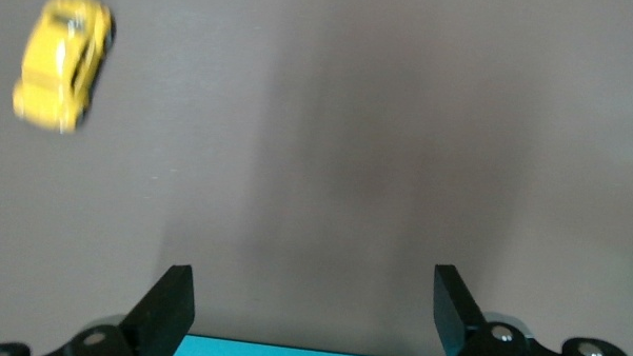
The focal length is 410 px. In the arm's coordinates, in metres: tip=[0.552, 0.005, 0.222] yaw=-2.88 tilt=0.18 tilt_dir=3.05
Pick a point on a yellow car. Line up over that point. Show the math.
Yellow car: pixel (74, 32)
Going straight down, the gripper lands at: (288, 148)
Offset right in the picture ≈ -0.167 m
Offset up in the picture ≈ 0.111 m
Picture right, in the arm's axes = (cos(yaw), sin(yaw)) = (cos(-2.88), sin(-2.88)) = (-0.966, -0.259)
Picture up, in the arm's axes = (-sin(yaw), cos(yaw)) = (0.259, -0.966)
Move = offset right × picture right + offset up × picture up = -0.167 × (-0.966, -0.259) + 0.111 × (0.259, -0.966) = (0.190, -0.064) m
New position = tip + move = (0.552, 0.005) + (0.190, -0.064) = (0.742, -0.059) m
Length of the move = √(0.190² + (-0.064)²) = 0.200 m
Lined up already (within 0.02 m)? 0.200 ≥ 0.02, so no
